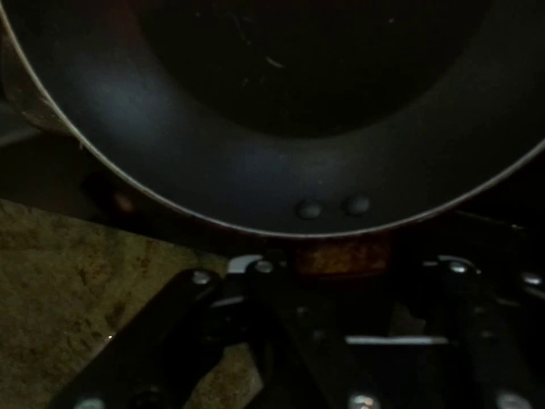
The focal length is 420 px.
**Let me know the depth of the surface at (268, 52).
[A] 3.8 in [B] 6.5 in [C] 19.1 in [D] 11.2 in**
B

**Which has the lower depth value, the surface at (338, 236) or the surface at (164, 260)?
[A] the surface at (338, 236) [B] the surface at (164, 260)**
A

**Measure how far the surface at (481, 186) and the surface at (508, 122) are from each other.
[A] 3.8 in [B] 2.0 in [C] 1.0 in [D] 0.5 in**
C

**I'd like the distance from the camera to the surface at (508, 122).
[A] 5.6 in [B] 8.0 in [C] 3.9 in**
A

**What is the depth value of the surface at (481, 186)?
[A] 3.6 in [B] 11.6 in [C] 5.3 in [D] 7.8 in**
C

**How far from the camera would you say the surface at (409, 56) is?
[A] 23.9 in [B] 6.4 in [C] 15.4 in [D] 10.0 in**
B

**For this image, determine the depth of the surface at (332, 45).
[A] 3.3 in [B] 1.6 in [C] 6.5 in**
C

